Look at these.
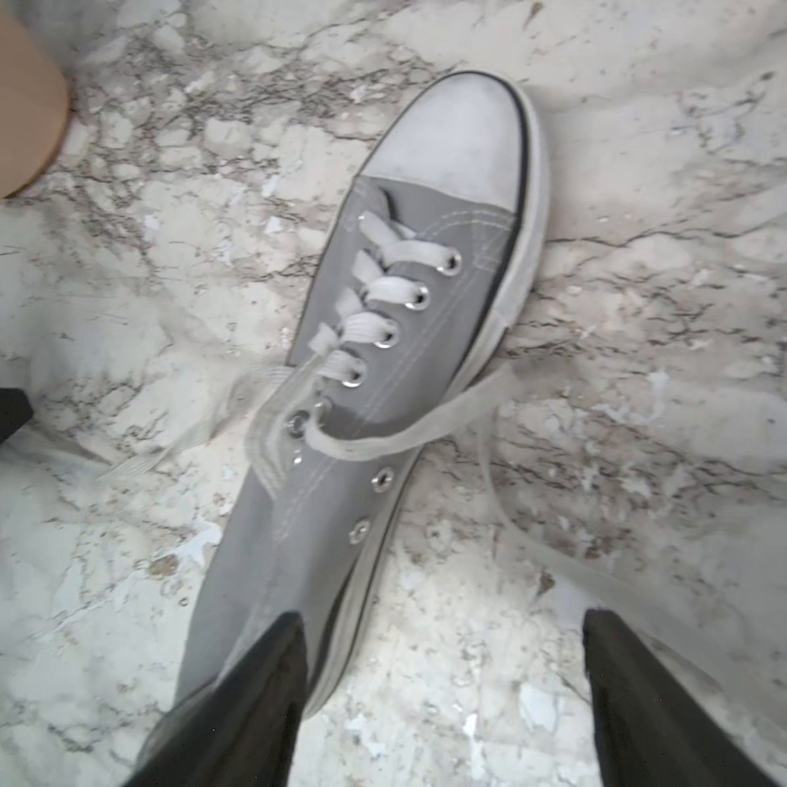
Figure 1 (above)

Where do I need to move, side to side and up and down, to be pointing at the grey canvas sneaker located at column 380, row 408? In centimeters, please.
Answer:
Move 1.8 cm to the left and 2.0 cm up to align with the grey canvas sneaker located at column 380, row 408.
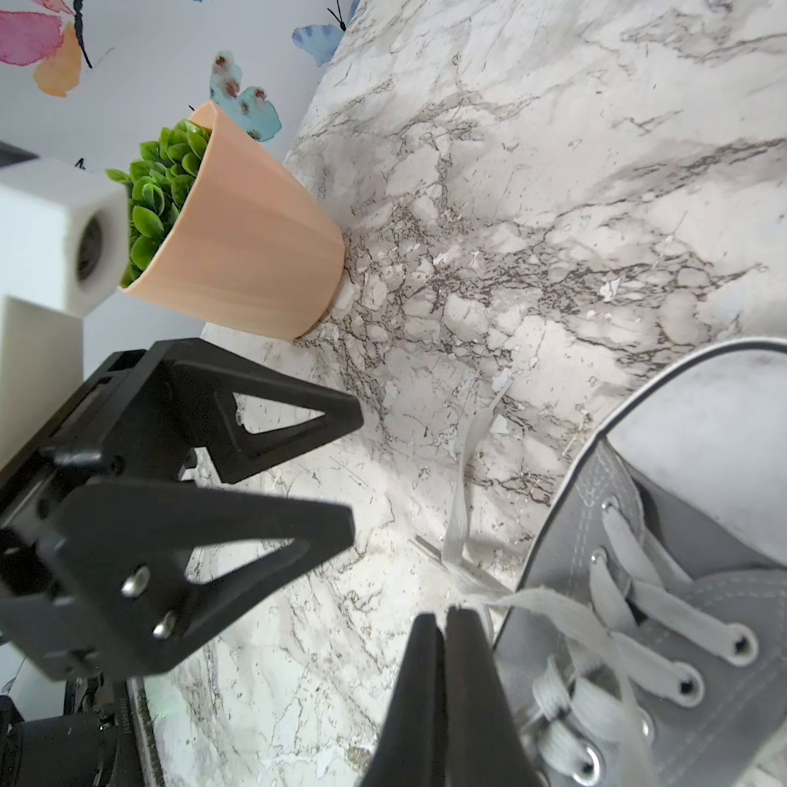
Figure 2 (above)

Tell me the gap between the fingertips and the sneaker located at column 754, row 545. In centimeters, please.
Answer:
I estimate 8.4 cm.
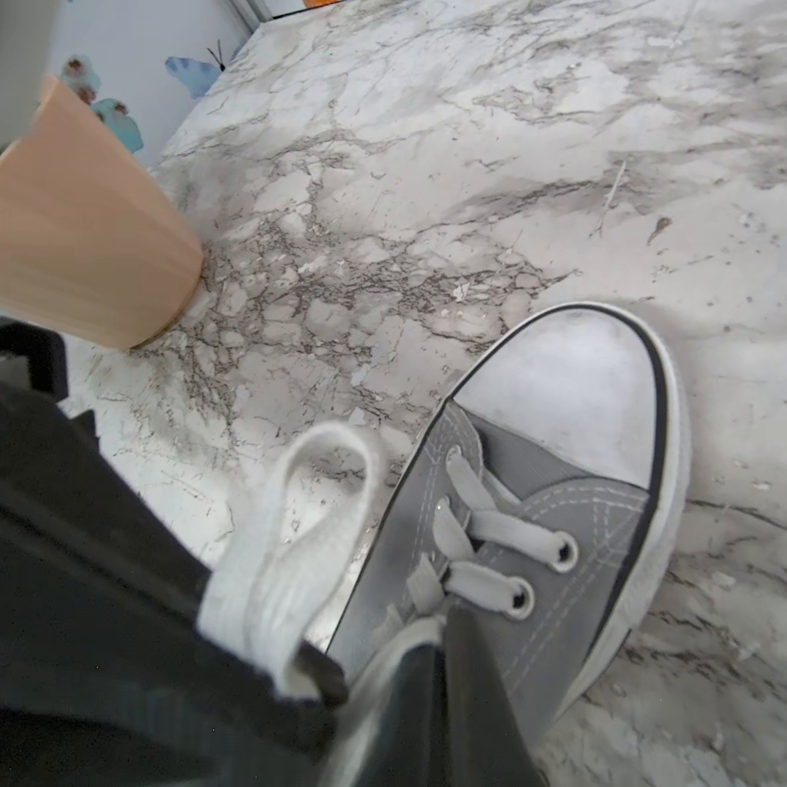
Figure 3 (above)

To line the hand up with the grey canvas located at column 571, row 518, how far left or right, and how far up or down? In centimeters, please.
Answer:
Slide 3.6 cm to the right and 0.6 cm up.
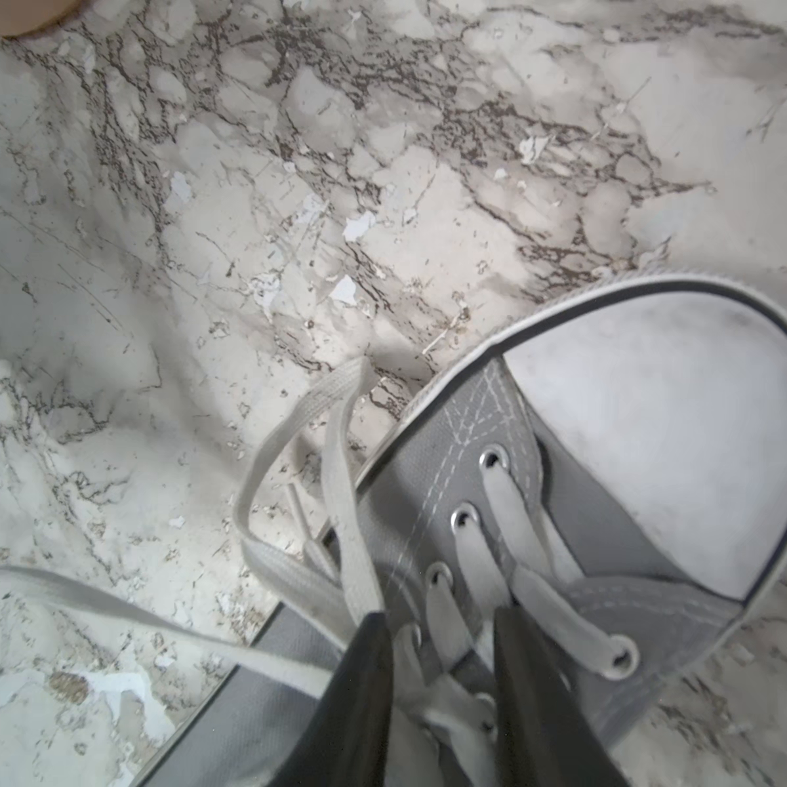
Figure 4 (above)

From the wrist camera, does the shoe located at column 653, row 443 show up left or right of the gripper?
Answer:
Pretty sure it's right.
